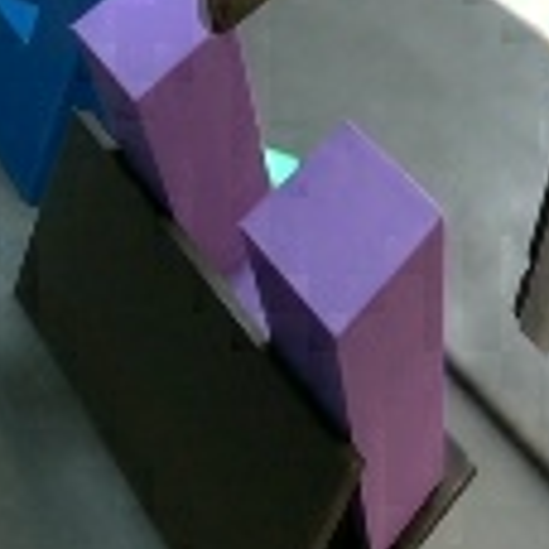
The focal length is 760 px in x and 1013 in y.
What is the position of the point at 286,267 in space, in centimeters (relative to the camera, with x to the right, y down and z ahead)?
(0.3, -0.1, 15.0)

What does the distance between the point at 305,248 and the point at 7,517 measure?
83mm

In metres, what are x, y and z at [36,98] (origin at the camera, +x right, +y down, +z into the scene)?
(-0.087, -0.049, 0.286)

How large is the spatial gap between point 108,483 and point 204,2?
10.0 cm

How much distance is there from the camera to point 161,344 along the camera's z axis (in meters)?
0.199

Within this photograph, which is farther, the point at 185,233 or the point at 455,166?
the point at 455,166

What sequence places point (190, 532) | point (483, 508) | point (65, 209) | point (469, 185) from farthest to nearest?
point (469, 185) > point (483, 508) > point (65, 209) > point (190, 532)

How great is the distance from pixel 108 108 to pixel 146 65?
2.5 cm

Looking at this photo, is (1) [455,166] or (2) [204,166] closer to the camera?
(2) [204,166]

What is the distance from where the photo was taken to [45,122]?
0.280 metres

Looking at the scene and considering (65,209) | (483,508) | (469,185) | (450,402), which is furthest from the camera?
(469,185)

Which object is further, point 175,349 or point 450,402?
point 450,402

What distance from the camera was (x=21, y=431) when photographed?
7.76 inches

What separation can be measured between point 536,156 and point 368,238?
1.116 ft

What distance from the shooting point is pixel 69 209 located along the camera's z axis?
8.82 inches

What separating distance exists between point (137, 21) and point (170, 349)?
6.2 centimetres

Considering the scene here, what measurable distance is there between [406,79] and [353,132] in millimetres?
353

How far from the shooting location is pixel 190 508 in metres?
0.190

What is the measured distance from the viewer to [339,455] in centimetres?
16.4

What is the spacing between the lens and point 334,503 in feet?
0.542

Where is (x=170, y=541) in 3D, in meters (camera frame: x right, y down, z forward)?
(-0.026, 0.051, 0.194)

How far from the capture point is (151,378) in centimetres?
20.1

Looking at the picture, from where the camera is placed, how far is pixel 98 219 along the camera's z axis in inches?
8.51
